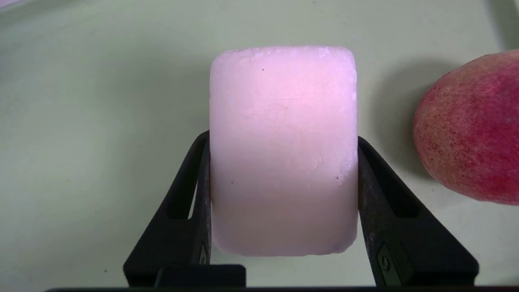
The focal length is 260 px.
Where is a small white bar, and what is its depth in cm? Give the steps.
Pixel: (283, 101)
Endpoints: (283, 46), (283, 255)
Apparent size = 255 - 46 = 209 px
Real size ~ 8.7 cm
Depth = focal length * real size / apparent size = 260 * 8.7 / 209 = 10.8 cm
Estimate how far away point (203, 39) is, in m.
0.169
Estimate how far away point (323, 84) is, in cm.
10.6
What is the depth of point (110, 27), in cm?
17.2
